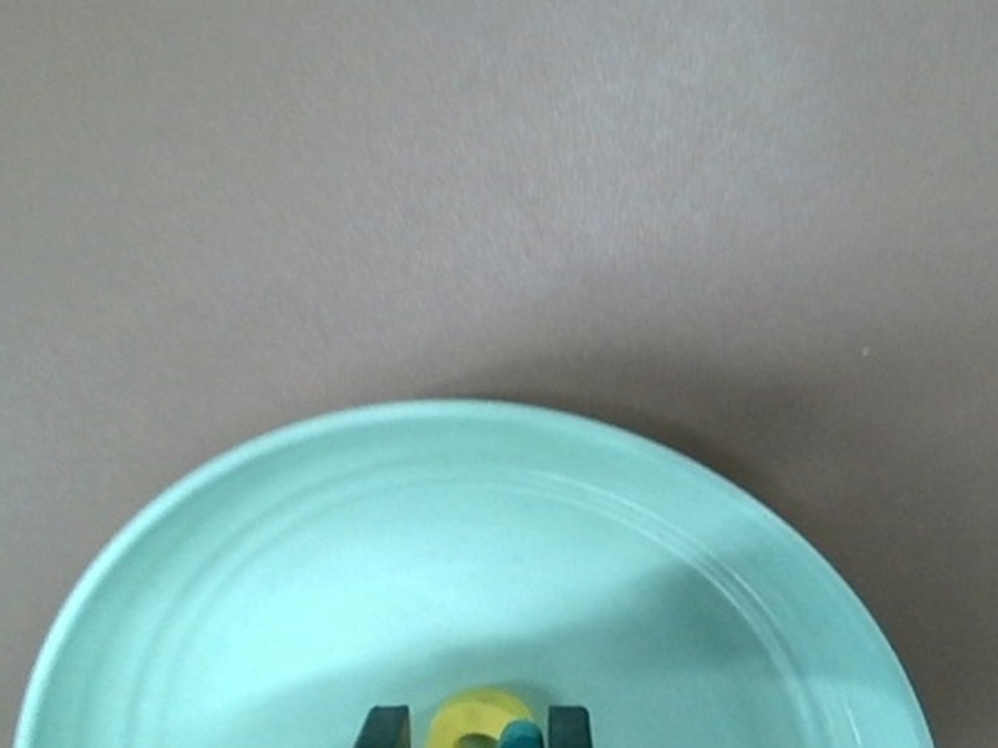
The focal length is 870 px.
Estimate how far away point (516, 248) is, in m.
0.18
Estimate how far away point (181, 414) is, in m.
0.20
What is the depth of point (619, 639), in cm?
18.7
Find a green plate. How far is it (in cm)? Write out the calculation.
Position in the image: (416, 552)
Endpoints: (52, 631), (902, 674)
Size in the image = sqrt((902 - 52)^2 + (674 - 631)^2) = 851 px
Physical size ≈ 17.5 cm
Distance = focal length * physical size / size in the image = 870 * 17.5 / 851 = 17.9 cm
